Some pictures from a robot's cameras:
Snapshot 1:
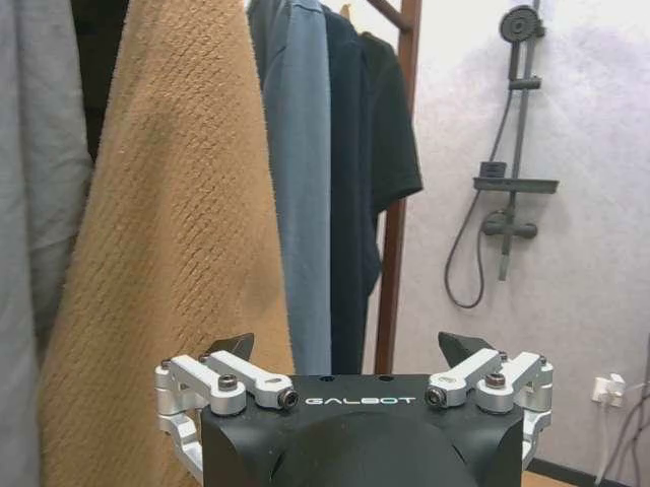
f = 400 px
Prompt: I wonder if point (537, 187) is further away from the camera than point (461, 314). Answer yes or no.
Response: no

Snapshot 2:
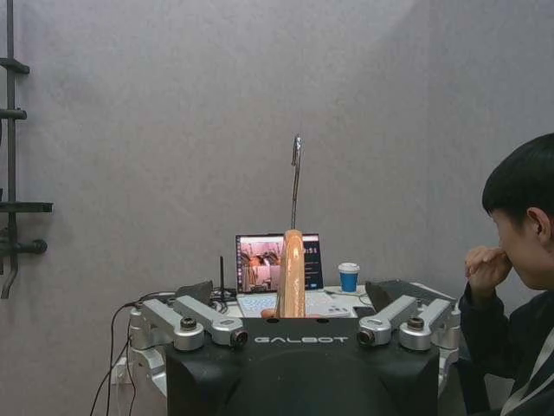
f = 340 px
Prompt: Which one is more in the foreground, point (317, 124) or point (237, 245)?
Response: point (237, 245)

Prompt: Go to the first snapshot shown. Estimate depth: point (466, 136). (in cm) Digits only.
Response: 160

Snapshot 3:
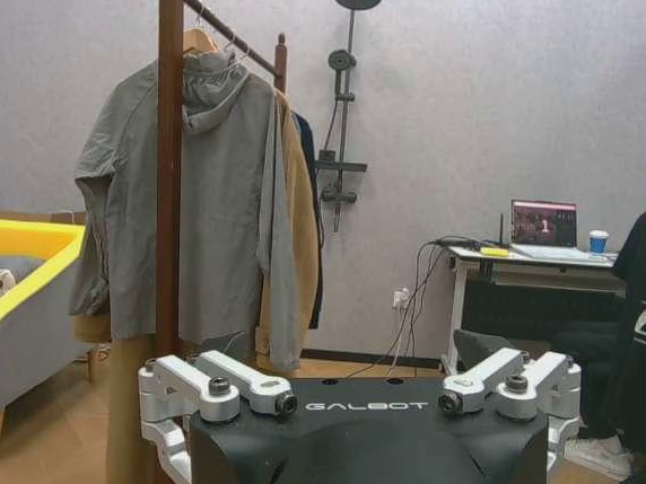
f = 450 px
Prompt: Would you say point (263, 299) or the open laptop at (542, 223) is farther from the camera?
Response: open laptop at (542, 223)

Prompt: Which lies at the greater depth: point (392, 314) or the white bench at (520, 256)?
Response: point (392, 314)

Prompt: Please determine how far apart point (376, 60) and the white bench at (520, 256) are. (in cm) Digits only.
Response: 127

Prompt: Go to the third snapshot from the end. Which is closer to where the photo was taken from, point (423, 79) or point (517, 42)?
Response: point (517, 42)

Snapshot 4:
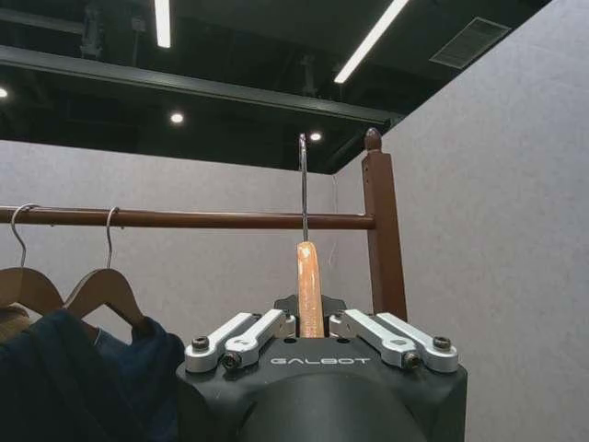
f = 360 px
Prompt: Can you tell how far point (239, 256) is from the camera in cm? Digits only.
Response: 121

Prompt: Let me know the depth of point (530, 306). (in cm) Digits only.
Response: 77

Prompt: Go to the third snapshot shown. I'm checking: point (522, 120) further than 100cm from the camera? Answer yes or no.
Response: yes

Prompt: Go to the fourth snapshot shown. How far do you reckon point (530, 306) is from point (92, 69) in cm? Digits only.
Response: 292

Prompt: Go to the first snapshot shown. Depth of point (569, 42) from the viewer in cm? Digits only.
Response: 143

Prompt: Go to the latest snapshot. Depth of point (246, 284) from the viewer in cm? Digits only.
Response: 121

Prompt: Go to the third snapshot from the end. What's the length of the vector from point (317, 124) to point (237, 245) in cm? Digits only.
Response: 69

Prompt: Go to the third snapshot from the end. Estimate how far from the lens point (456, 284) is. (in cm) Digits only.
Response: 147

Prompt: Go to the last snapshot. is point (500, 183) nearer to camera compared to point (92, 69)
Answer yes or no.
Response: yes

